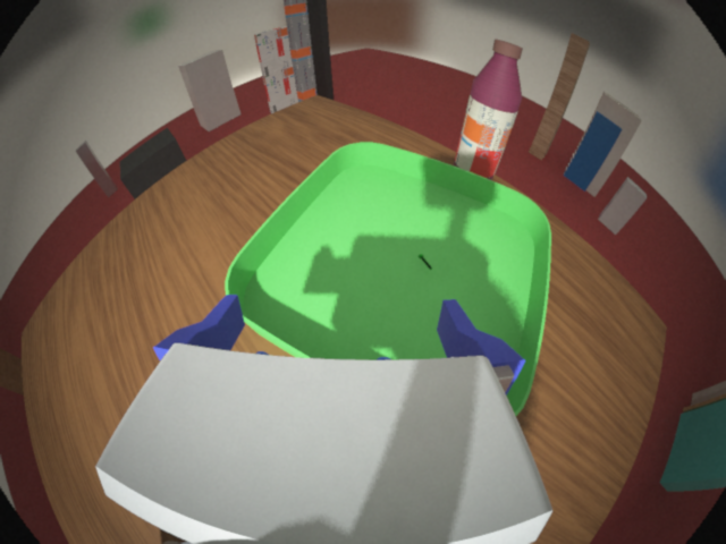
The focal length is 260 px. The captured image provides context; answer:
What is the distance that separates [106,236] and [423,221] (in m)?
0.486

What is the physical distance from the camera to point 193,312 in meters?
0.217

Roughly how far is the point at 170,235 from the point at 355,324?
26.3cm

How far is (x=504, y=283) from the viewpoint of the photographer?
0.225 metres

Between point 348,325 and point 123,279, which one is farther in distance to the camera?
point 123,279

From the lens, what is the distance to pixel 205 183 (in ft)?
1.049

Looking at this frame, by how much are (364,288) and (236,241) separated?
150mm

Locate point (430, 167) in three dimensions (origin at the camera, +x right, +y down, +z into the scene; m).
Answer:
(0.078, -0.121, 0.279)

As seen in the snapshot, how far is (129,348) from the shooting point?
193 mm

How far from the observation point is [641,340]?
181mm

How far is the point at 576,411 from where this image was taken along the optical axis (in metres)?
0.158

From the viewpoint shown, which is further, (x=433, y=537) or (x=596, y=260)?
(x=596, y=260)

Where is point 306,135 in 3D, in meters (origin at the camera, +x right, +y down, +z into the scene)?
(-0.088, -0.215, 0.368)

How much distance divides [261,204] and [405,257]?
0.588 ft

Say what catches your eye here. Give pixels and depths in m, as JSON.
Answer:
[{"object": "tray", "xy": [372, 271], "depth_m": 0.234}, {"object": "bottle", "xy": [490, 111], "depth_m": 0.213}]

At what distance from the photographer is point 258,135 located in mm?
381

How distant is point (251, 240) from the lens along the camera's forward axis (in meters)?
0.213
